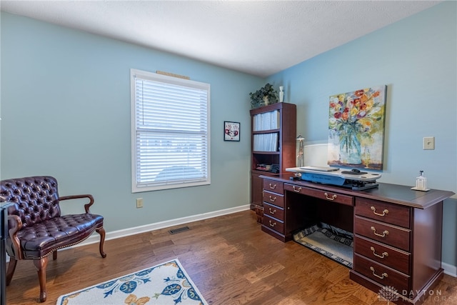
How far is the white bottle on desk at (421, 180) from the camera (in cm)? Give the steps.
Opposite edges: (420, 170), (424, 191)
Real size ≈ 18.7 cm
Apparent size = sqrt((424 - 420)^2 + (191 - 170)^2) = 21 px
Focal length ≈ 190 px
Distance from the camera = focal length * real size / apparent size = 190 * 18.7 / 21 = 169.2 cm
